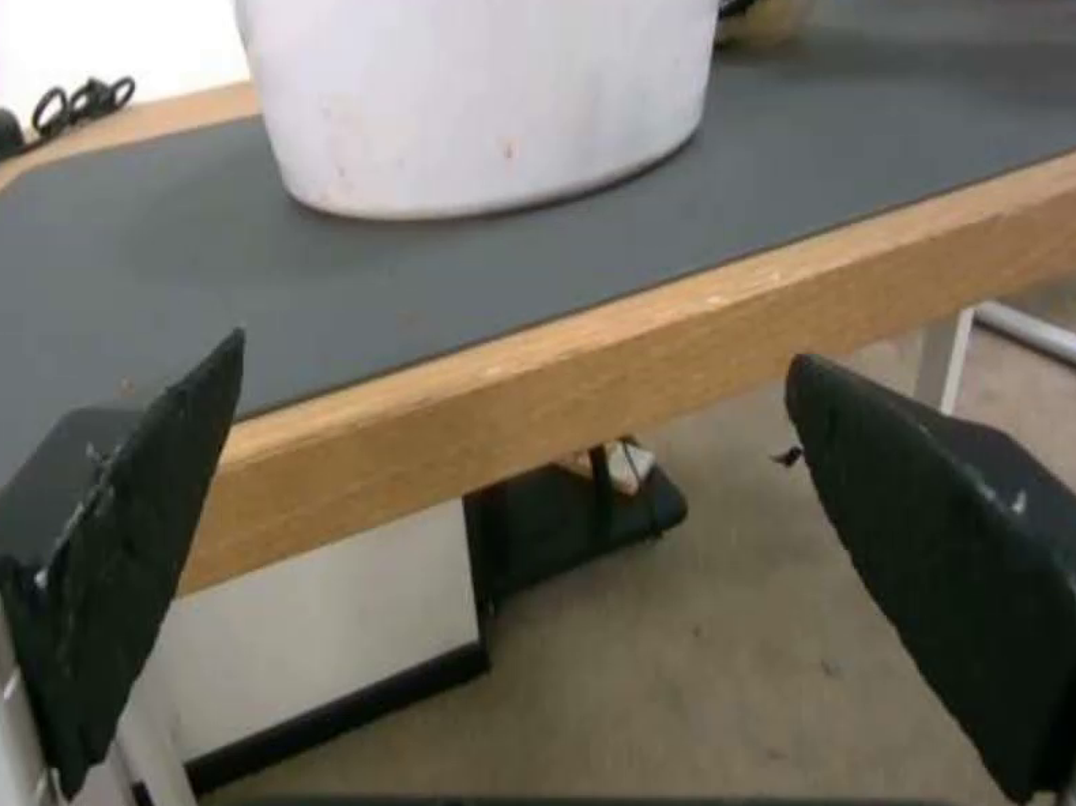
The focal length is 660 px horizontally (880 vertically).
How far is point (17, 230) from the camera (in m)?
0.343
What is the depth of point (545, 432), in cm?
19.1
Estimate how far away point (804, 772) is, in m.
0.934
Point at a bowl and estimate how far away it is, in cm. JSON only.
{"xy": [489, 40], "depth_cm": 21.9}
